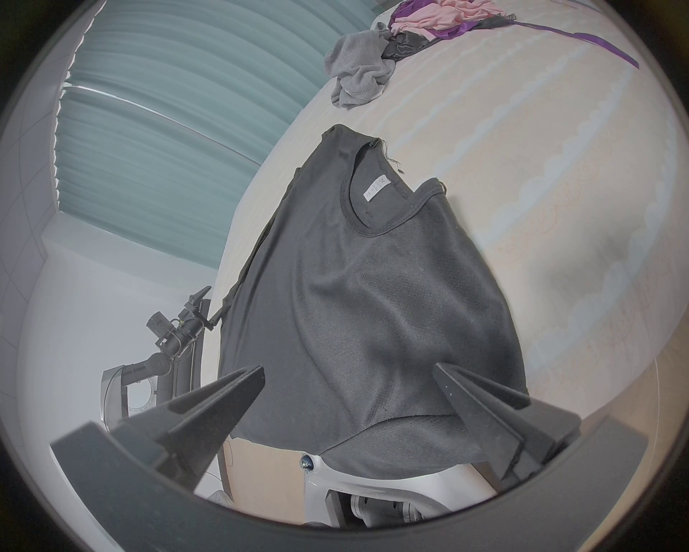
How far is the surface at [245, 323] to the surface at [512, 226]? A rough figure will do.
Approx. 42 centimetres.

How far would I have to move to get from the surface at [455, 337] to the surface at [382, 334] in a straight line? A rough figure will do.
Approx. 5 centimetres.

farther from camera: the surface at [386, 211] than the surface at [437, 367]? (Y/N)
Y.

